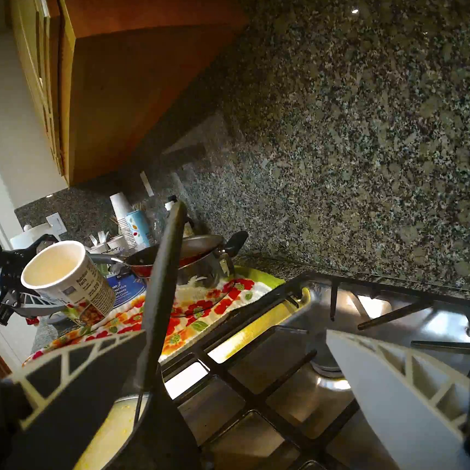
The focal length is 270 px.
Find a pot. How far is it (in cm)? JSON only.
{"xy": [205, 271], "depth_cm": 51.7}
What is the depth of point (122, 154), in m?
1.15
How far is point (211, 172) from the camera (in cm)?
70.2
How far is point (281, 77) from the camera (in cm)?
39.6
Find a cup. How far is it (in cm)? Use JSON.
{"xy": [83, 300], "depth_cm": 30.6}
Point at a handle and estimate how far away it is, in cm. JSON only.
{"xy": [234, 243], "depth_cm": 51.4}
